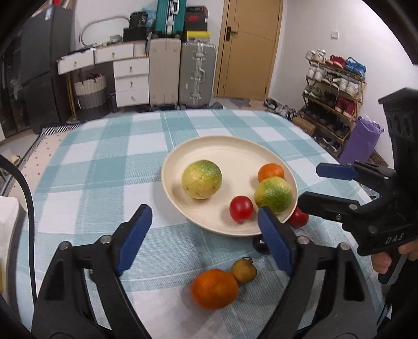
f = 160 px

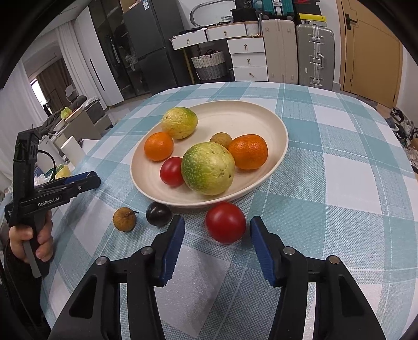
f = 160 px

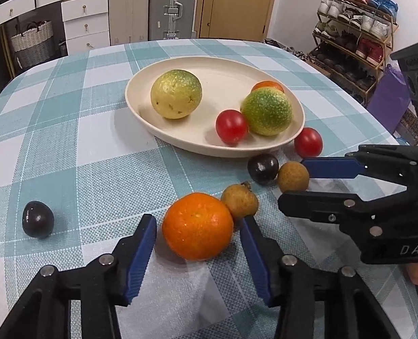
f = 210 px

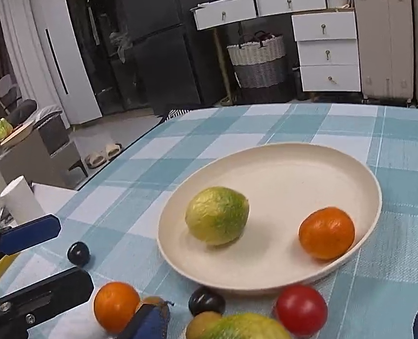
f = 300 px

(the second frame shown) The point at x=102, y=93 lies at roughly 240.6 cm from the camera.
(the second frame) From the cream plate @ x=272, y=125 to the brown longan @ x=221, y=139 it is 8.0 cm.
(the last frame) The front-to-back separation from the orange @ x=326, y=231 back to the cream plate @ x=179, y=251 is 6.6 cm.
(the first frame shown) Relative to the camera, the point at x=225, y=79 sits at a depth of 233.0 cm.
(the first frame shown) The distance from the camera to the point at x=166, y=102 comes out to 179.2 cm.
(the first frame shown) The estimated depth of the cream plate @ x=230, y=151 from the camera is 33.9 cm.
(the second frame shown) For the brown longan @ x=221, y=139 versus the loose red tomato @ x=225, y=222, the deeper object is the brown longan.
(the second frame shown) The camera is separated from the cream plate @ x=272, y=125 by 20.4 cm.
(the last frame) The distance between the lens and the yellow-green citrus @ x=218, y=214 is 24.6 cm.
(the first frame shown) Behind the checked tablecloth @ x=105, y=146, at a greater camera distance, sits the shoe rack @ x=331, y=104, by 98.5 cm.
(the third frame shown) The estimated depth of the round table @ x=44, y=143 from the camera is 19.1 cm.
